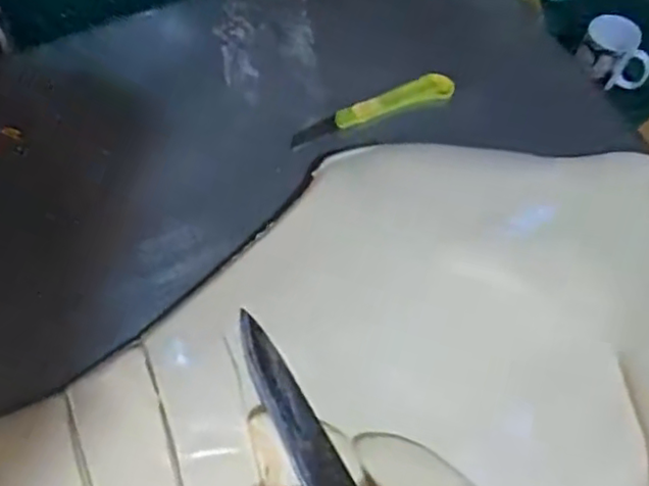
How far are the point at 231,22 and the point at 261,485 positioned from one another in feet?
1.656

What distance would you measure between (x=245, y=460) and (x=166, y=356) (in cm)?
11.0

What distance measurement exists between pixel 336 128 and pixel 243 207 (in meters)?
0.131

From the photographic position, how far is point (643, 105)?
106.3 cm

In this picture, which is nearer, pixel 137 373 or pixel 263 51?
pixel 137 373

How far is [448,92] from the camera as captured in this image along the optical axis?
2.332 ft

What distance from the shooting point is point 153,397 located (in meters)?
0.536

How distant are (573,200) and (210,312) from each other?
345 millimetres

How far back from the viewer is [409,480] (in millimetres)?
512

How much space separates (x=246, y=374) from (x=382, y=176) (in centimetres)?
23.0

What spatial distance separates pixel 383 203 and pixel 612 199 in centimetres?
20.7

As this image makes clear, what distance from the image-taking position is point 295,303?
603mm

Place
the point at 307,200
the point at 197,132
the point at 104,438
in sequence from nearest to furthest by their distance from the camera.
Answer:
the point at 104,438
the point at 307,200
the point at 197,132

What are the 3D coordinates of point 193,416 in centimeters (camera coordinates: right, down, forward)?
(-10.7, 14.2, 53.2)

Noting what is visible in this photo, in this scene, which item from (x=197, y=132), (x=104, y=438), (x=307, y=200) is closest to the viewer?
(x=104, y=438)

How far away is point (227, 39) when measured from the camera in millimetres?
732

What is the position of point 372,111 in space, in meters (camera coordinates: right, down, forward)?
(0.052, -0.140, 0.694)

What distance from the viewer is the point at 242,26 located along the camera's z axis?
74.3cm

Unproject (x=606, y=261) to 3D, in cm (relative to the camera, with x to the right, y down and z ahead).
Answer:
(24.9, 1.7, 57.4)

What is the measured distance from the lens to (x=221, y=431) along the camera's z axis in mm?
528

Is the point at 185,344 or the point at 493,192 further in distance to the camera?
the point at 493,192

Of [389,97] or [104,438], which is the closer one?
[104,438]

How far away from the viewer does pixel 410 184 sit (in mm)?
631
